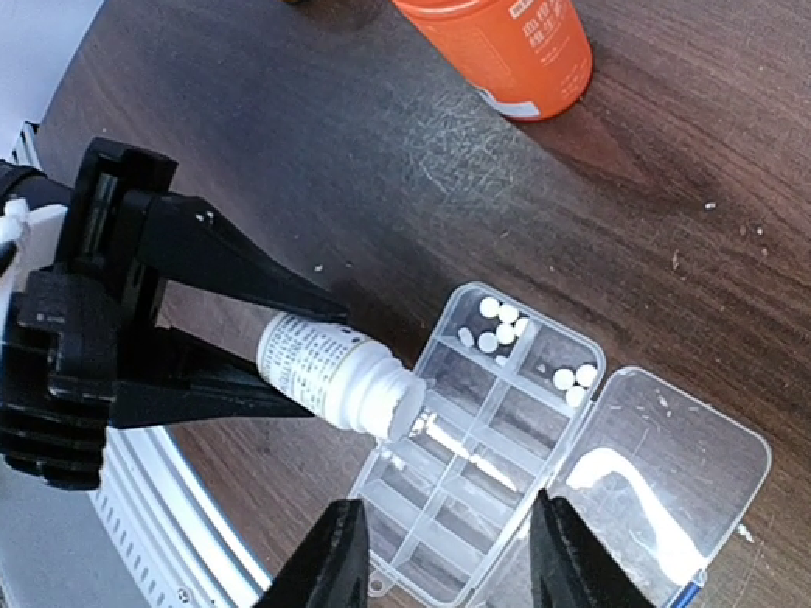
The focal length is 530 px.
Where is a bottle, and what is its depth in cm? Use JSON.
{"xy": [333, 372], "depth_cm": 16.5}
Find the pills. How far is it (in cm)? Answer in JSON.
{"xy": [505, 333], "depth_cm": 20.5}
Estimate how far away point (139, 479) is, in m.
0.30
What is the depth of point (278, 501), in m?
0.24
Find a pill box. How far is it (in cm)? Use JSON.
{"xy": [463, 524], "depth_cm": 19.4}
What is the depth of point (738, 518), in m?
0.15
